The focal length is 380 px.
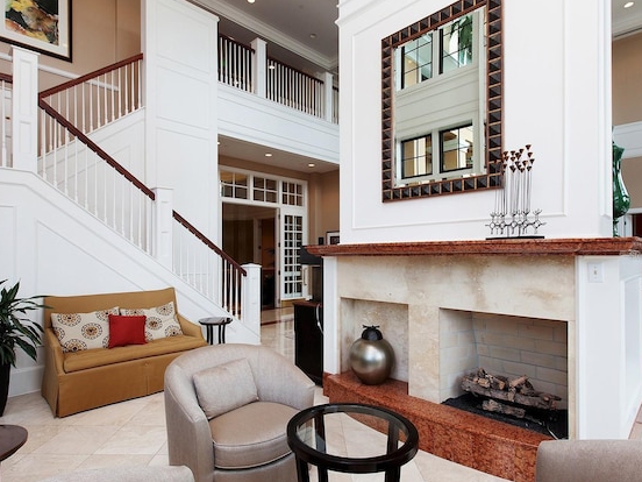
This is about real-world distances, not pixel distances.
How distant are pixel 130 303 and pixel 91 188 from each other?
1.80 metres

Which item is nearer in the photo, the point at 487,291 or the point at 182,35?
the point at 487,291

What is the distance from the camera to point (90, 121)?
17.2ft

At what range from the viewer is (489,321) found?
2975 mm

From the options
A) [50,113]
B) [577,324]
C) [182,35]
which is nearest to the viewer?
[577,324]

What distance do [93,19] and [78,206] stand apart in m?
3.95

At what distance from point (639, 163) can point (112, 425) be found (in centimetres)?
952

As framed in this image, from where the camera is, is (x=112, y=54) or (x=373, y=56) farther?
(x=112, y=54)

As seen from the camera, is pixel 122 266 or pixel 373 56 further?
pixel 122 266

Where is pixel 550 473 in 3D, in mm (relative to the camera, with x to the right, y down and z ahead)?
(833, 846, 1399)

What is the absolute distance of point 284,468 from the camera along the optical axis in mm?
1865

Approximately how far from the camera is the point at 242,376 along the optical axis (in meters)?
2.17

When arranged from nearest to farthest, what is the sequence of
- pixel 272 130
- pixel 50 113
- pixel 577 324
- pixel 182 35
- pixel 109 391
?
pixel 577 324, pixel 109 391, pixel 50 113, pixel 182 35, pixel 272 130

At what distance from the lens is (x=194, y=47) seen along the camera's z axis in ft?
19.7

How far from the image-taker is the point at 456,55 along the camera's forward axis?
2.87m

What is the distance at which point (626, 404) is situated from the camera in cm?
225

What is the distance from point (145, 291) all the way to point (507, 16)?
13.6 ft

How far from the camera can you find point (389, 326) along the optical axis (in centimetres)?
335

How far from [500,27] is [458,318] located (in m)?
2.01

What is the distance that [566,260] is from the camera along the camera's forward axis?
2.20 m

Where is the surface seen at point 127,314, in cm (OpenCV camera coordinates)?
(-199, 76, 377)

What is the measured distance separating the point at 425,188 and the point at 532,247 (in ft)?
3.28

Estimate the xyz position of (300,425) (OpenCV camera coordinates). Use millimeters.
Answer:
(-94, 838, 1693)
